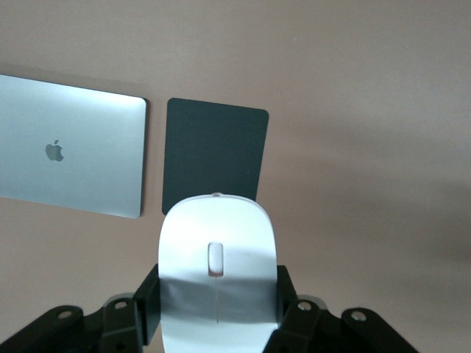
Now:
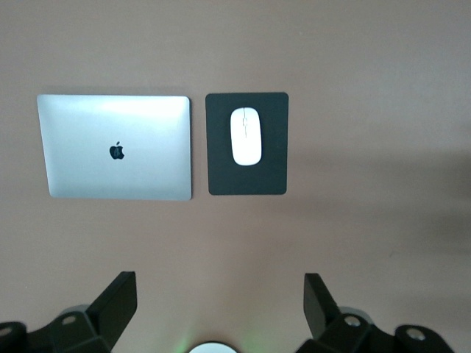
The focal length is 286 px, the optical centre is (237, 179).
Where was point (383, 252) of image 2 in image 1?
[352, 302]
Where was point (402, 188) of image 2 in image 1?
[386, 238]
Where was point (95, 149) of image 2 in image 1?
[28, 145]
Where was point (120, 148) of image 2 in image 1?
[58, 148]
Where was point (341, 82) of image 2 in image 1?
[334, 107]
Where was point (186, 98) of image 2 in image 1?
[143, 100]
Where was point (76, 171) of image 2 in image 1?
[4, 167]
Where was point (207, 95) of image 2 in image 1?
[170, 100]
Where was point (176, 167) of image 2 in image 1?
[124, 179]
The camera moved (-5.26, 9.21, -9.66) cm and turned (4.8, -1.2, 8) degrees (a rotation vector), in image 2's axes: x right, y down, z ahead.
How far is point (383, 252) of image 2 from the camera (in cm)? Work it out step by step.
In image 1: (352, 302)
Lens distortion: small
Without the rotation = (352, 302) rotated by (-4.8, 1.2, -8) degrees = (382, 314)
Parallax in y = 314 - 252 = 62 px
Pixels from centre = 314 - 179 = 135 px
Depth = (focal length * move down - pixels from centre * move ahead) / parallax = (286 * 9.21 - 135 * (-9.66)) / 62 = (2634.06 - (-1304.1)) / 62 = 3938.16 / 62 = 63.5 cm
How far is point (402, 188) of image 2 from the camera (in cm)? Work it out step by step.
In image 1: (386, 238)
Lens distortion: small
Without the rotation = (386, 238) rotated by (-4.8, 1.2, -8) degrees = (405, 242)
Parallax in y = 242 - 188 = 54 px
Pixels from centre = 242 - 179 = 63 px
Depth = (focal length * move down - pixels from centre * move ahead) / parallax = (286 * 9.21 - 63 * (-9.66)) / 54 = (2634.06 - (-608.58)) / 54 = 3242.64 / 54 = 60.0 cm
